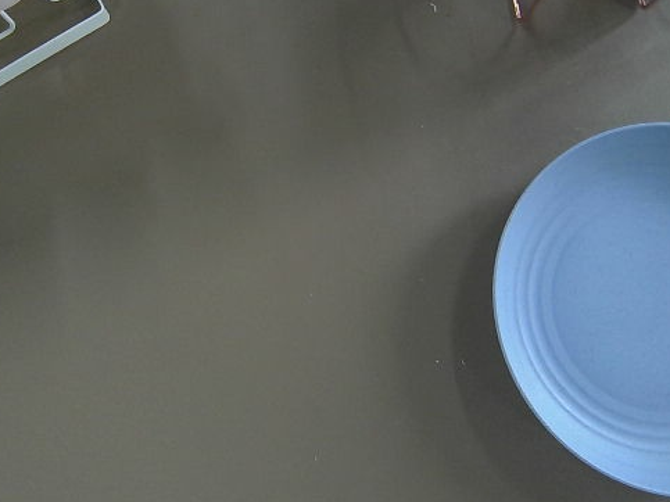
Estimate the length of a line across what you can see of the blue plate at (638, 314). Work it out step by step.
True size ≈ 21.6 cm
Edges: (624, 126), (624, 483)
Size in pixels = 483 − 126 = 357 px
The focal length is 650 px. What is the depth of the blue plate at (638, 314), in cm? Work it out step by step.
Depth = focal length × true size / size in pixels = 650 × 21.6 / 357 = 39.3 cm
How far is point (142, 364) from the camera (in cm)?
40.6
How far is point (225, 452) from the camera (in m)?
0.397
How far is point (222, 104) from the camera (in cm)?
43.6
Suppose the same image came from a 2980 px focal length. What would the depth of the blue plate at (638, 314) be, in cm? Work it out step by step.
Depth = focal length × true size / size in pixels = 2980 × 21.6 / 357 = 180.3 cm
